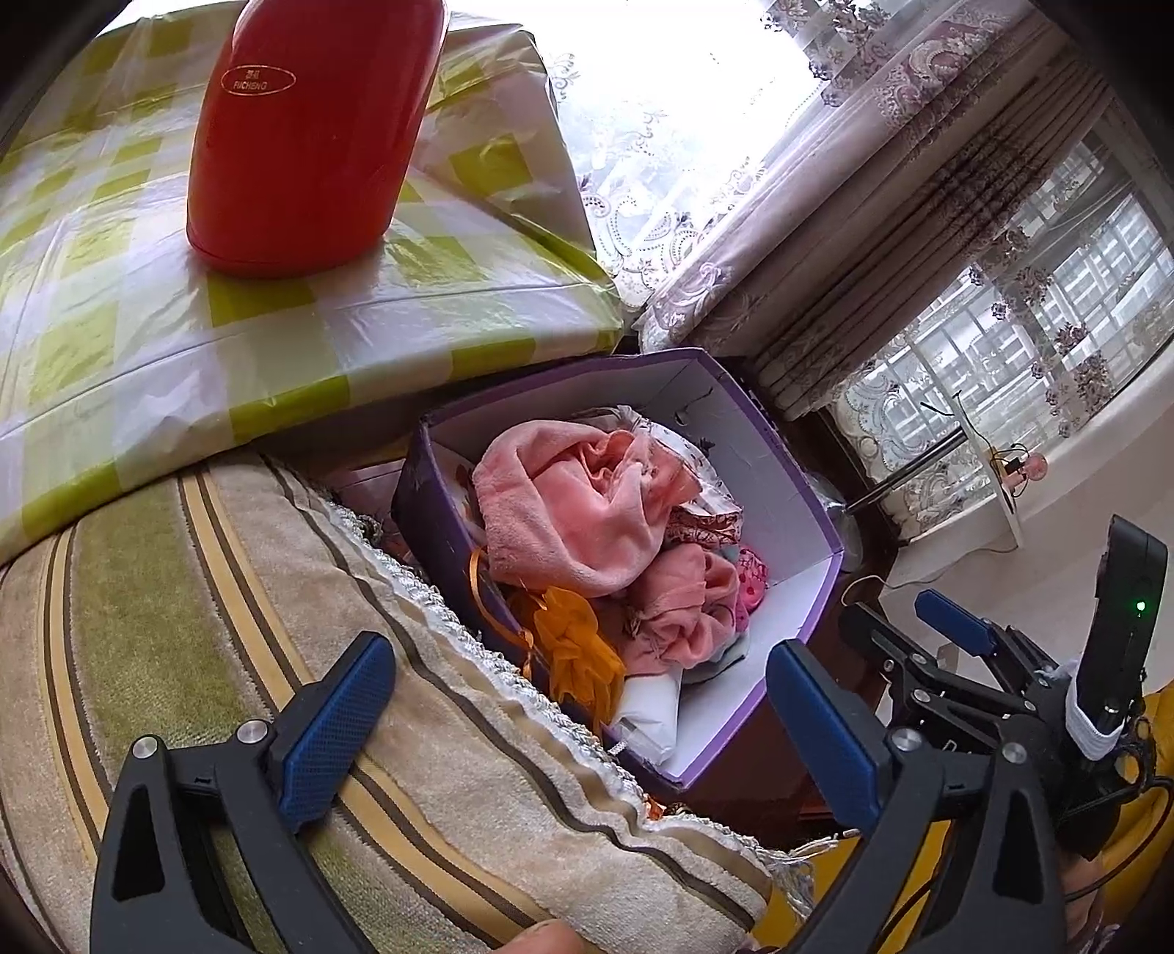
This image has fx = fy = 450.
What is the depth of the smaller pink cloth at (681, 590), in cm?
29.2
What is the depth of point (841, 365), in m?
1.394
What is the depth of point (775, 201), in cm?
80.9
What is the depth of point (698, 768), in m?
0.205
